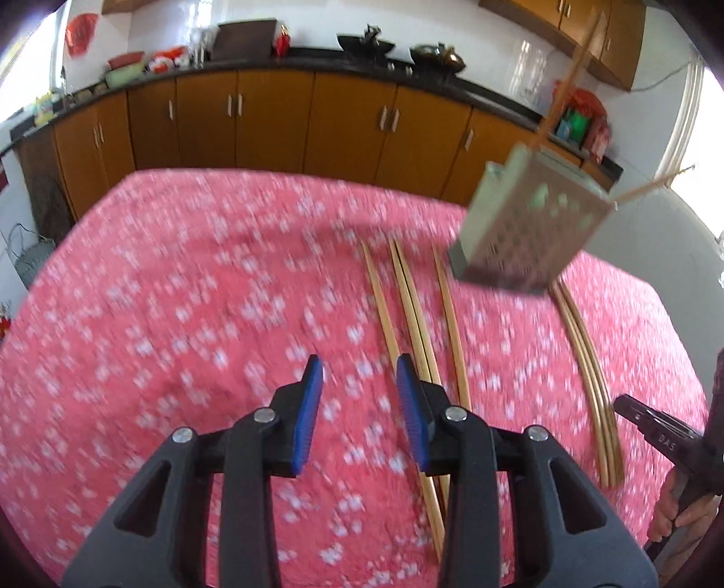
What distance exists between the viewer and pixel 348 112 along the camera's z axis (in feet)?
3.546

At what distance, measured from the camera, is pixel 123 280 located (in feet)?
0.572

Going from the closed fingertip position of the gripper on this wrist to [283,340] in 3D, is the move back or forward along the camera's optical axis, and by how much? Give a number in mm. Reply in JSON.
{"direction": "forward", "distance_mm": 47}

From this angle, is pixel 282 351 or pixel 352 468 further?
pixel 282 351

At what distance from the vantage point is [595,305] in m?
0.293

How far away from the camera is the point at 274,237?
244mm

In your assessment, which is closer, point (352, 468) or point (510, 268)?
point (352, 468)

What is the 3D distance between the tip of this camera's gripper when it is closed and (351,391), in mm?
42

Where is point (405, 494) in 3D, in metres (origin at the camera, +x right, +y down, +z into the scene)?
(0.025, 0.112, 0.126)

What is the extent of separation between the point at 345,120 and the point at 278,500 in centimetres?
136.2

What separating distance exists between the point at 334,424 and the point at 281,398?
75mm

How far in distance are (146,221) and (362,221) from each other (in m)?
0.240

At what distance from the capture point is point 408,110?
1.067 metres

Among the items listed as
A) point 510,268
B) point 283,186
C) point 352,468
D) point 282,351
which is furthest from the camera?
point 283,186

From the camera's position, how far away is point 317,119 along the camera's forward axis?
110.4 centimetres

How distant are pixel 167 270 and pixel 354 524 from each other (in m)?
0.228

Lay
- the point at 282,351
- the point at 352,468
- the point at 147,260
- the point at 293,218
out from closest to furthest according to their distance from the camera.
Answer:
1. the point at 352,468
2. the point at 282,351
3. the point at 147,260
4. the point at 293,218

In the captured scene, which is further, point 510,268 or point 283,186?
point 283,186

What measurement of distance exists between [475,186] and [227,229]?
1.438 metres

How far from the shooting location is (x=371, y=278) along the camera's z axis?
0.760ft

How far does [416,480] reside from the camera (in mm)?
133

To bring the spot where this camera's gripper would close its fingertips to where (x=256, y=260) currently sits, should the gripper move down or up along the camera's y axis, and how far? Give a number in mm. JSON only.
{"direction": "up", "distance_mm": 64}

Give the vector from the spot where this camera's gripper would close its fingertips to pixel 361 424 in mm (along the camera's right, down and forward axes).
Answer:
(1, 41, 21)

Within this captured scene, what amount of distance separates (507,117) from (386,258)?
4.407 ft

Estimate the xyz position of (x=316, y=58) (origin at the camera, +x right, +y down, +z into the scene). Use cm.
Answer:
(-24.7, -134.7, 113.6)

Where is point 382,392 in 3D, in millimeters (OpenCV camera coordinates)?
(14, 61, 168)

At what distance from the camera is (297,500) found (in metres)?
0.114
